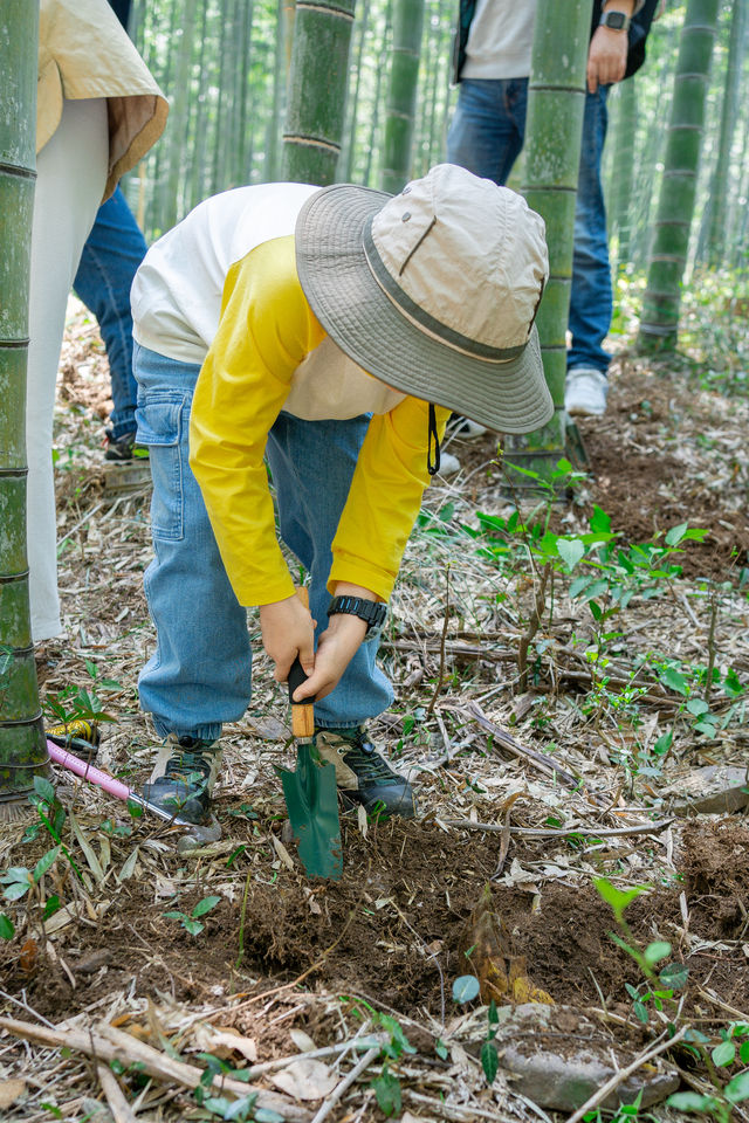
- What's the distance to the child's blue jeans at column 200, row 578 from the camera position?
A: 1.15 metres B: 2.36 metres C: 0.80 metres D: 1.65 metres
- D
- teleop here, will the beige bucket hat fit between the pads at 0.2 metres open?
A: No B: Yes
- A
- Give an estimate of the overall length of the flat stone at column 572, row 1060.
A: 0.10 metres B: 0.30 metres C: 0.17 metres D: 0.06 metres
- C
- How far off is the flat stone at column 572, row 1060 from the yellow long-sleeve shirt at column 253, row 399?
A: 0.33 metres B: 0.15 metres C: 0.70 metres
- C
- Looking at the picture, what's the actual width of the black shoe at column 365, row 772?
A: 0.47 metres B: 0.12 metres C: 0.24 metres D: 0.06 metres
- D
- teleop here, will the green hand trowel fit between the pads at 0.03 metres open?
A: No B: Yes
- A
